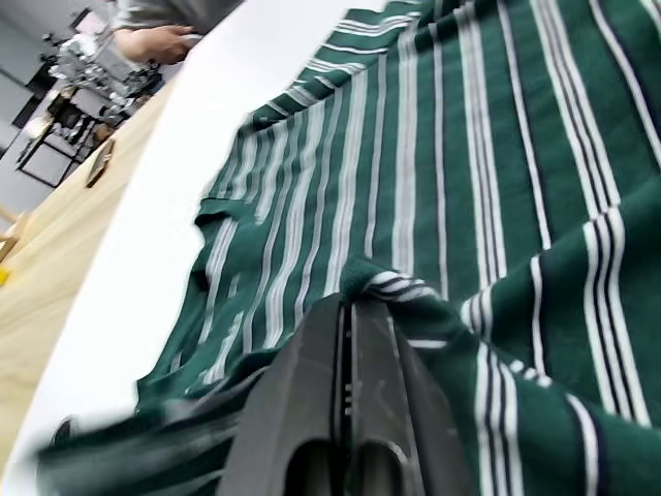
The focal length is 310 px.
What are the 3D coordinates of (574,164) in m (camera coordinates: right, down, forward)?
(0.092, -0.041, 0.122)

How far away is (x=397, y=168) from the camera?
0.557ft

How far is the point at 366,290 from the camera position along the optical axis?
0.271ft

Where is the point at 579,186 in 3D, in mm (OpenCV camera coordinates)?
(91, -31, 118)

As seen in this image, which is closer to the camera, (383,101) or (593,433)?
(593,433)

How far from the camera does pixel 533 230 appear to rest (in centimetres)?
12.0

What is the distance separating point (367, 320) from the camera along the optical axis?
71mm

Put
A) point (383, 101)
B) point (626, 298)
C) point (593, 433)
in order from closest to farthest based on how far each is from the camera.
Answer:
1. point (593, 433)
2. point (626, 298)
3. point (383, 101)

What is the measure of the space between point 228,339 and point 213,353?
0.014 metres

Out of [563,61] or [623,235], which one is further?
[563,61]

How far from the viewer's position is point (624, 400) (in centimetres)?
8.5

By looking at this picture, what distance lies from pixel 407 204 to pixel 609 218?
7.8 centimetres

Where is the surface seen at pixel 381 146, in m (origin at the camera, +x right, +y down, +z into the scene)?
(0.026, -0.072, 0.184)

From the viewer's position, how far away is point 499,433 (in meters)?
0.070

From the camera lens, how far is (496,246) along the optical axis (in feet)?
0.409

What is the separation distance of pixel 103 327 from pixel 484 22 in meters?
0.376

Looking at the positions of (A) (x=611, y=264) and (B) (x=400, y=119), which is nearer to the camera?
(A) (x=611, y=264)

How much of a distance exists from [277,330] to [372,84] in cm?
17.7

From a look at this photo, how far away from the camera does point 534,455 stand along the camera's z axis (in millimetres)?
67

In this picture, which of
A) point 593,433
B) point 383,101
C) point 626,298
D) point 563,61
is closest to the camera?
point 593,433

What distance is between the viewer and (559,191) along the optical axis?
12.1cm

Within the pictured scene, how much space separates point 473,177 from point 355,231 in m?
0.061

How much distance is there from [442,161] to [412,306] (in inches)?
3.94
